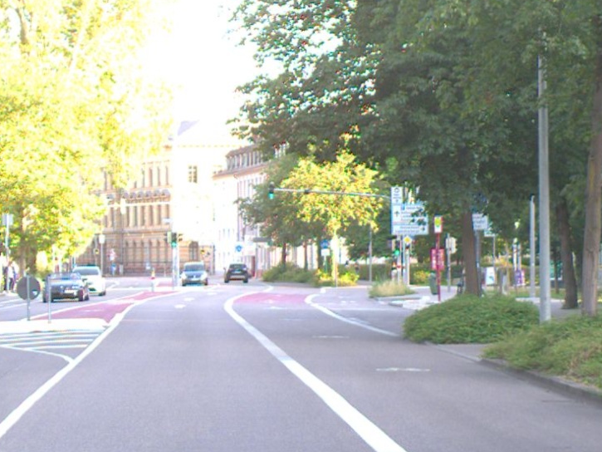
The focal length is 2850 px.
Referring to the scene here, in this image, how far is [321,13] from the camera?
6207cm

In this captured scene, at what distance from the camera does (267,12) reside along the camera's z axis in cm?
6191

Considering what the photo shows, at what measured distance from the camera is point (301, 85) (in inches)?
2326

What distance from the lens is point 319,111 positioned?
58.4 metres

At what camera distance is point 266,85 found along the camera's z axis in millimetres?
60726

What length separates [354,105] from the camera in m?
59.0

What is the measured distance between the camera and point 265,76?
60885 millimetres

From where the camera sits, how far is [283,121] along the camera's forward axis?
197 feet
